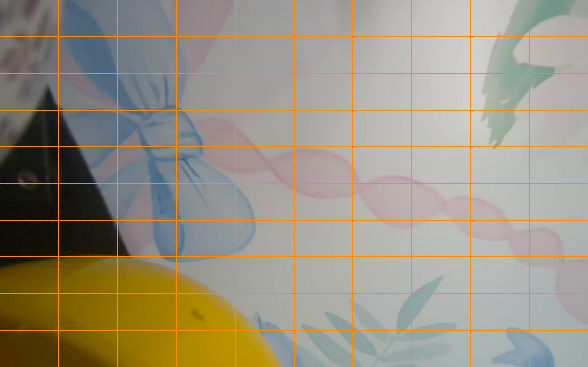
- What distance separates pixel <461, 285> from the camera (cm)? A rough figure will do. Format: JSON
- {"result_cm": 22}
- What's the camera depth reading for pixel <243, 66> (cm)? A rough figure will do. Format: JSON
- {"result_cm": 18}
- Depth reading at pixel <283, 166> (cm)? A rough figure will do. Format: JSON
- {"result_cm": 19}
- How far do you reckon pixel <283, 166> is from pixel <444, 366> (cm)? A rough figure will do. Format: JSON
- {"result_cm": 19}
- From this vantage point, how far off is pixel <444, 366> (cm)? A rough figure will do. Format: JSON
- {"result_cm": 24}
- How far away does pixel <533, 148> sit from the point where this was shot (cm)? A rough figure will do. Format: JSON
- {"result_cm": 20}
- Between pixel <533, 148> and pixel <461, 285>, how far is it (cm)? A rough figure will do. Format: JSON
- {"result_cm": 9}
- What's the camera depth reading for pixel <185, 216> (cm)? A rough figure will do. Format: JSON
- {"result_cm": 20}
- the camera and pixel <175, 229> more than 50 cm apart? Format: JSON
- {"result": false}
